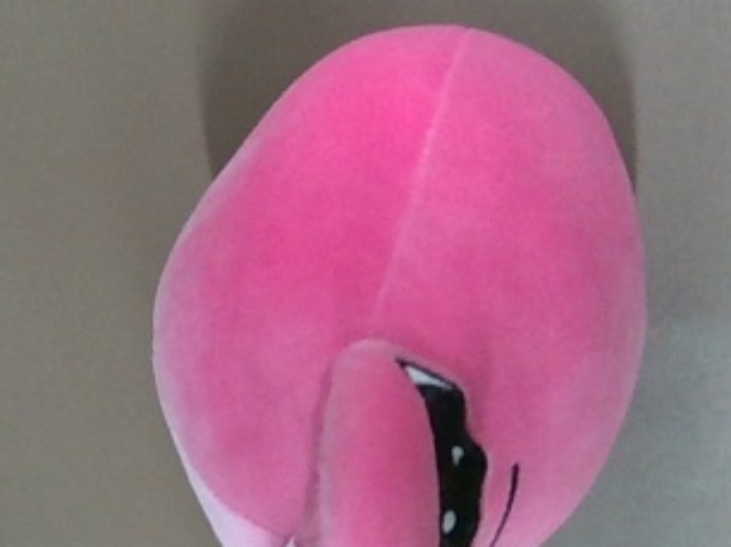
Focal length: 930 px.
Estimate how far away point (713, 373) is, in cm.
33.1
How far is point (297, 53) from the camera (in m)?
0.318
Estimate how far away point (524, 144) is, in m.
0.231
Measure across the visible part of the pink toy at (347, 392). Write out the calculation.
True size ≈ 13.1 cm
Endpoints: (165, 270), (554, 531)
Size in the image = √((554 − 165)² + (531 − 270)²) = 468 px
